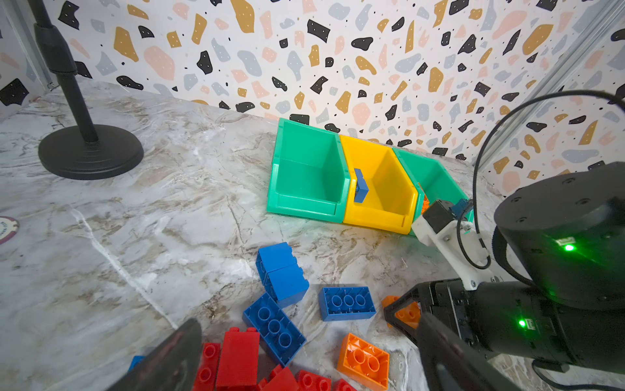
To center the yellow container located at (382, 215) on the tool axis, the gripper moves 11.9 centimeters right and 8.7 centimeters down.
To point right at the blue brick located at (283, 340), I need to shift 2.5 centimeters left and 12.3 centimeters down.
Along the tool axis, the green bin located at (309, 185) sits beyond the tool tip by 33.1 centimeters.
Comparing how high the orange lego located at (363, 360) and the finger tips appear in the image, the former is lower.
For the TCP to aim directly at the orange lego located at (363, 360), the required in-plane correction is 5.6 centimeters right and 14.6 centimeters down.
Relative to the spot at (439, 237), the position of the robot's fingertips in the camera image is lower.
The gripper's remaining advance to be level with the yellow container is 24.3 centimeters.
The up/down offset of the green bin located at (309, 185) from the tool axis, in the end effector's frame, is 7.4 centimeters down.
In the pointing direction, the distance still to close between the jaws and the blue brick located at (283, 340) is 7.4 centimeters.
